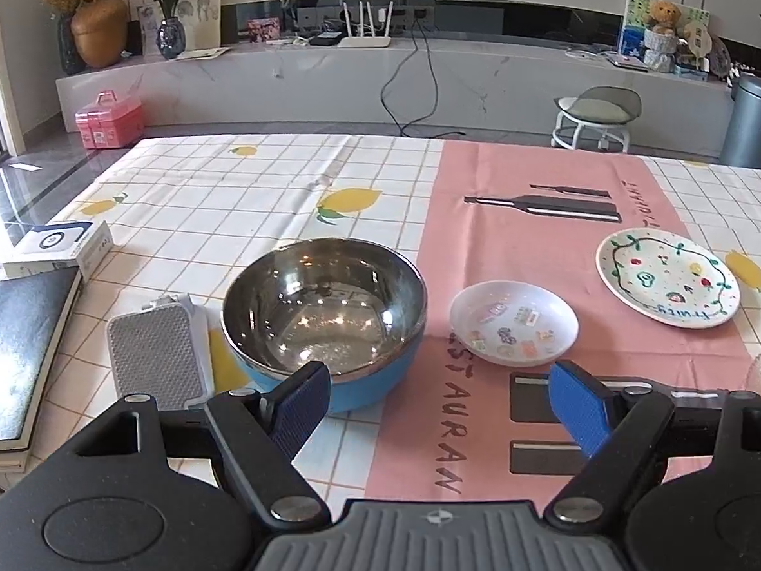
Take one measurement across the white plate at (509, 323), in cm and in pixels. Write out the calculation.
True size ≈ 9.8 cm
Edge pixels: (449, 311), (576, 336)
Apparent size = √((576 − 449)² + (336 − 311)²) = 129 px
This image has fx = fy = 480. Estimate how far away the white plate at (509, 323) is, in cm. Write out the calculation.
Distance = focal length × true size / apparent size = 480 × 9.8 / 129 = 36.5 cm
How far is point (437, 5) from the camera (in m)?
1.824
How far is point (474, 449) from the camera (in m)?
0.283
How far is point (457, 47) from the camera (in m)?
1.742
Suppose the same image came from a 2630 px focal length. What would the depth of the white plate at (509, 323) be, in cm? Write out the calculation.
Distance = focal length × true size / apparent size = 2630 × 9.8 / 129 = 199.8 cm
